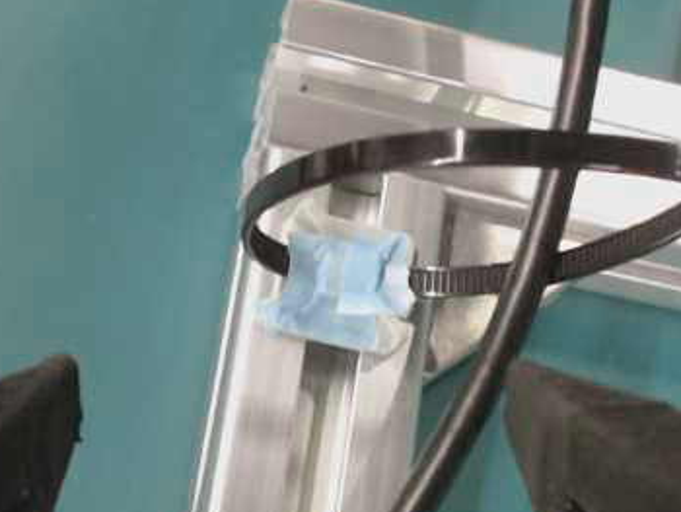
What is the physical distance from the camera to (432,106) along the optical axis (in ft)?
0.652

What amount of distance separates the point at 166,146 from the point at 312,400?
5.7 centimetres

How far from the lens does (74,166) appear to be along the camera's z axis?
0.688ft

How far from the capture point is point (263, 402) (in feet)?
0.580

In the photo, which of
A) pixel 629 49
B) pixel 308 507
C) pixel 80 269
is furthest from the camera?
pixel 629 49

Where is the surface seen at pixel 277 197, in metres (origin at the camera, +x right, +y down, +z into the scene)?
(-0.007, -0.007, 0.149)

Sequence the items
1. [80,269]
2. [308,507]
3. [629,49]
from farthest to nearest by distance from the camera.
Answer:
1. [629,49]
2. [80,269]
3. [308,507]

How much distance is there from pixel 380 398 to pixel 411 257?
0.068 feet

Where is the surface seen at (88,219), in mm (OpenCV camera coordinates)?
(-41, -6, 207)

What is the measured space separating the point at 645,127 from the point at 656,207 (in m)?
0.013

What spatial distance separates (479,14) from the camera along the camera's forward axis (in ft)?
0.778

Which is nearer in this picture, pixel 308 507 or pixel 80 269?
pixel 308 507

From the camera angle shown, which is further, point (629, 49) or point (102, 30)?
point (629, 49)

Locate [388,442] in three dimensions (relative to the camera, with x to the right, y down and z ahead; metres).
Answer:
(0.007, 0.027, 0.179)

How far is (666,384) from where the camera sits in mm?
222

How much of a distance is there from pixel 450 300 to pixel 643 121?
0.043m

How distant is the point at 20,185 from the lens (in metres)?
0.207

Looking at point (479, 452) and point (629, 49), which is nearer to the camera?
point (479, 452)

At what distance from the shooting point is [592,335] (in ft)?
0.726

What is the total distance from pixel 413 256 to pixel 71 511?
65 millimetres

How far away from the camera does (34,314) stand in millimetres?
200

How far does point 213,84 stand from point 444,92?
44 millimetres

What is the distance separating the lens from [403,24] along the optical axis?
0.200 metres
